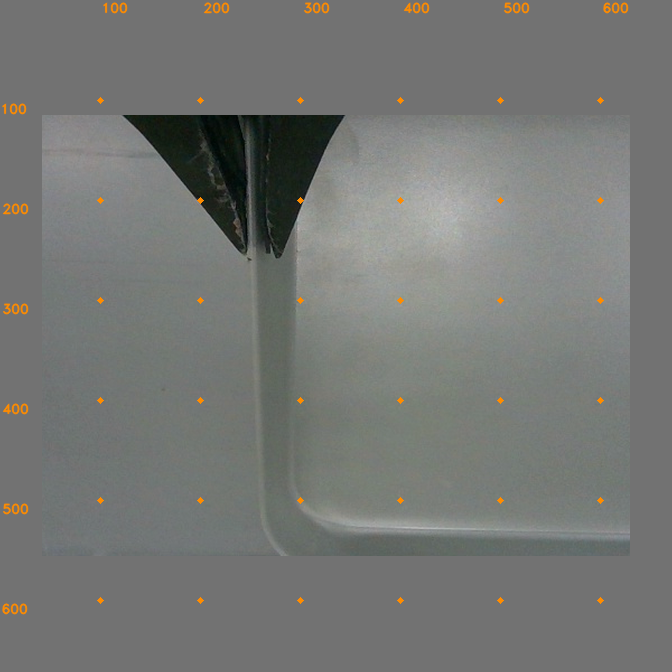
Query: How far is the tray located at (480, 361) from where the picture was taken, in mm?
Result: roughly 127 millimetres
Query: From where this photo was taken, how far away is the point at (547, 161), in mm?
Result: roughly 104 millimetres
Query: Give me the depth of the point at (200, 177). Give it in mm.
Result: roughly 73 millimetres
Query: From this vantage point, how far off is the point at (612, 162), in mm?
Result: roughly 104 millimetres
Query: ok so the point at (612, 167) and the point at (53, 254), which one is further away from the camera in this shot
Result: the point at (53, 254)
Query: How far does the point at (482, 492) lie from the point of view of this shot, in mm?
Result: roughly 150 millimetres
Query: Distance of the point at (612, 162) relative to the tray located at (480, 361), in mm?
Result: roughly 56 millimetres
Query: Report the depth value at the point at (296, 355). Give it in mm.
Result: roughly 124 millimetres
